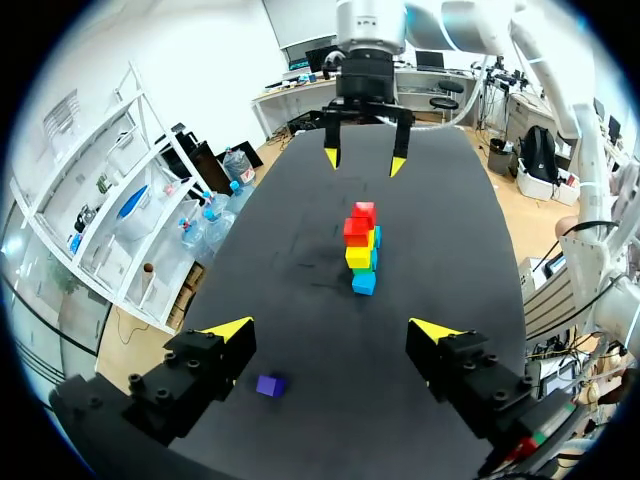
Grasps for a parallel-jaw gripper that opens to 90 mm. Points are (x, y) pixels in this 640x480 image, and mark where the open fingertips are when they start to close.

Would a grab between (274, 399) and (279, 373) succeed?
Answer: Yes

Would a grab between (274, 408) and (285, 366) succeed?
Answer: Yes

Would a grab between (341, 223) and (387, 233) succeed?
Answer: Yes

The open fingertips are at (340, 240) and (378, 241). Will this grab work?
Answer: Yes

